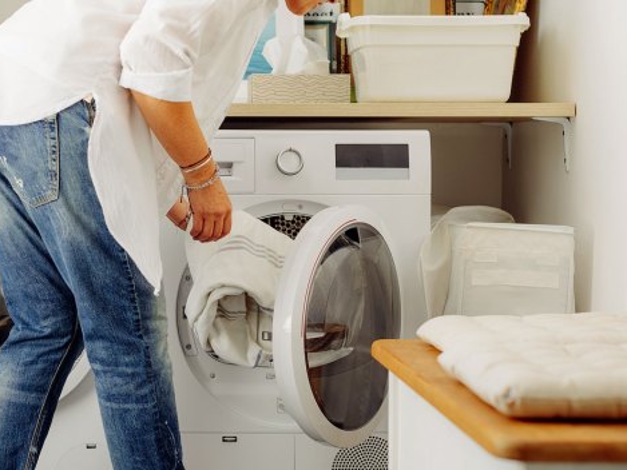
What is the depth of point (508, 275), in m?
2.047
